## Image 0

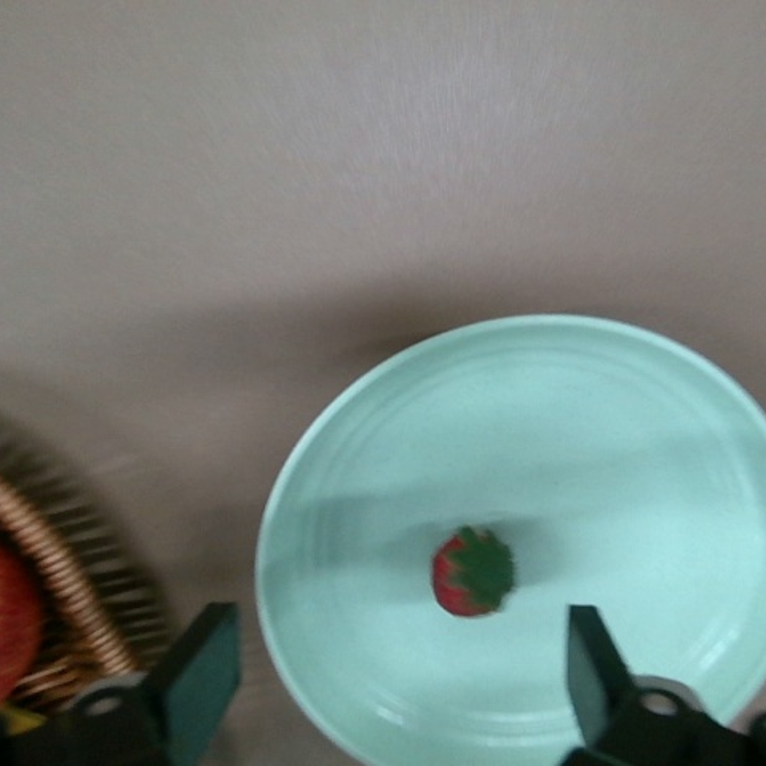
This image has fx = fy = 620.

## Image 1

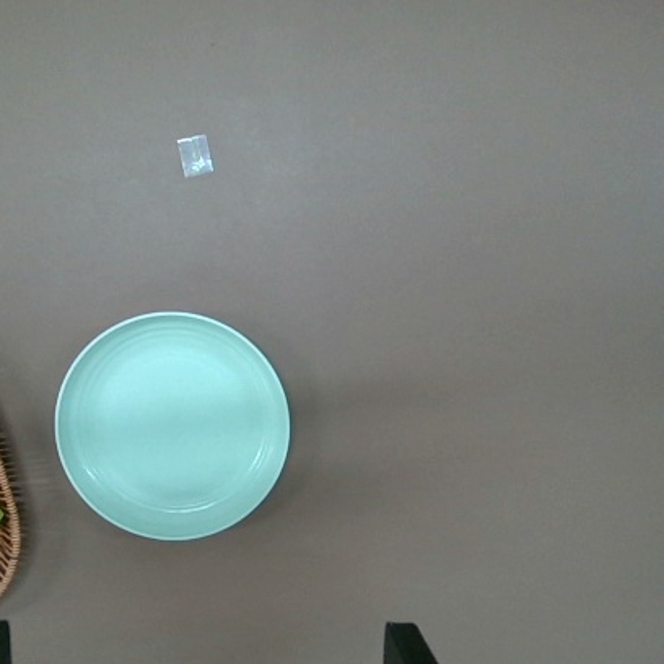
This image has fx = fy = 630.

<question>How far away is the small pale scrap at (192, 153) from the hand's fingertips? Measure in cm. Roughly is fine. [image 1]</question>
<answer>around 43 centimetres</answer>
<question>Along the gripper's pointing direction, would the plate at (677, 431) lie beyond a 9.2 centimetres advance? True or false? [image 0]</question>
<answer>false</answer>
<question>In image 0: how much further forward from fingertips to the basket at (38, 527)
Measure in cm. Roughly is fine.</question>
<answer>around 4 centimetres</answer>
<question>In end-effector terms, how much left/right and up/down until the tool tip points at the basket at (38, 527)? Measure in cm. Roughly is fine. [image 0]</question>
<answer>12 centimetres to the left, 1 centimetre up</answer>
